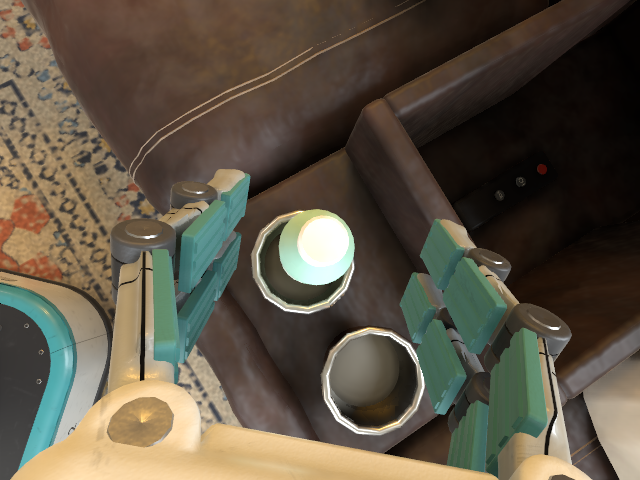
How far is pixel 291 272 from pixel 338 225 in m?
0.057

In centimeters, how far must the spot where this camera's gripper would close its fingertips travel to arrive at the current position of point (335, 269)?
9.5

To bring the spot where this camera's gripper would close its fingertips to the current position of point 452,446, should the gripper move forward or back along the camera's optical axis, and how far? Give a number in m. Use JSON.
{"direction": "back", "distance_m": 0.043}

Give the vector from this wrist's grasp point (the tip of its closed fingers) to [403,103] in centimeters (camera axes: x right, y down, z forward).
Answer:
(6.4, -12.0, 14.3)

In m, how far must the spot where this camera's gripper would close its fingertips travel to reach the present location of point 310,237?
0.060

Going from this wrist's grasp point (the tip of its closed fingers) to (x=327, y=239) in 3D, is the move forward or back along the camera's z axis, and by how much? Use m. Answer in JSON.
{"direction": "forward", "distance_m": 0.060}

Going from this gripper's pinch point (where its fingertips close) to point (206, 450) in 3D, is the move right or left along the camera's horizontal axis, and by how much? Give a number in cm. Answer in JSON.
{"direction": "left", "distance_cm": 2.0}

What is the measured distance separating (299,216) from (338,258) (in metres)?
0.056

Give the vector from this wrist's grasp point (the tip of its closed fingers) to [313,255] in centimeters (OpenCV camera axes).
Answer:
(-0.8, 0.0, 5.8)

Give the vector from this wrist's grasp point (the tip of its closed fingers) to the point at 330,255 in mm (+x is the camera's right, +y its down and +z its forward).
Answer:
(2, 0, 59)

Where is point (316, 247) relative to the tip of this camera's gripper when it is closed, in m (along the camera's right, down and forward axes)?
(-0.007, -0.004, 0.059)

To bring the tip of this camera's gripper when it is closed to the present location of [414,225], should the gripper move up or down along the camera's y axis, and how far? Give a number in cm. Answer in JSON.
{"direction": "up", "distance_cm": 2.2}

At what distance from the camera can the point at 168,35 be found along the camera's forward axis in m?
0.354

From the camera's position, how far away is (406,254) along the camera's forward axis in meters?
0.372

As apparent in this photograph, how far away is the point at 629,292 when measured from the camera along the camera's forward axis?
0.333 metres

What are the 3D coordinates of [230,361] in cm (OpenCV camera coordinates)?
(-8.1, 11.0, 32.2)

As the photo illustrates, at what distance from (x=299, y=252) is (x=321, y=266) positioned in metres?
0.016

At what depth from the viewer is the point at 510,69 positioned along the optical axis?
35.6 centimetres

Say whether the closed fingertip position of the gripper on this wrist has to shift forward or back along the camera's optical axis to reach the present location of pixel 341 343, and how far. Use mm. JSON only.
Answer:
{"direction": "forward", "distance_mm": 159}

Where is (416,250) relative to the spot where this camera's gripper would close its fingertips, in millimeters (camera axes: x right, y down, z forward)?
(89, 1, 195)
